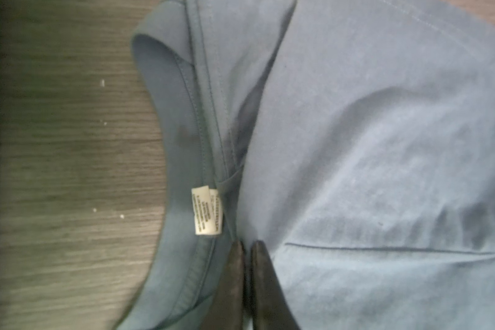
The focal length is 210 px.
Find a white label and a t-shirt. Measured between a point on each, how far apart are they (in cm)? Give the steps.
White label: at (204, 196), depth ≈ 11.8 cm
T-shirt: at (344, 104), depth ≈ 12.4 cm
Difference across the image ≈ 9.6 cm
Depth difference = 12.4 - 11.8 = 0.6 cm
Straight-line distance = sqrt(difference across the image^2 + depth difference^2) = sqrt(9.6^2 + 0.6^2) = 9.6 cm
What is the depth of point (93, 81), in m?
0.119
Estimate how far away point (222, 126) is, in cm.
10.8
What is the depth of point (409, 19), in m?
0.135
